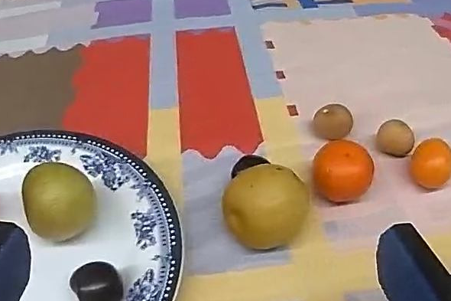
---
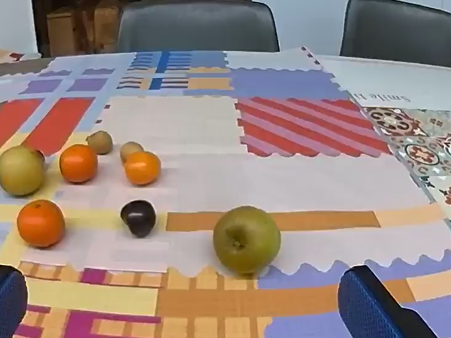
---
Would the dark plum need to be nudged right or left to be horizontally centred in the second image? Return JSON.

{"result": "right"}

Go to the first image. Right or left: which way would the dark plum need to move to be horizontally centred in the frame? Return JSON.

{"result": "right"}

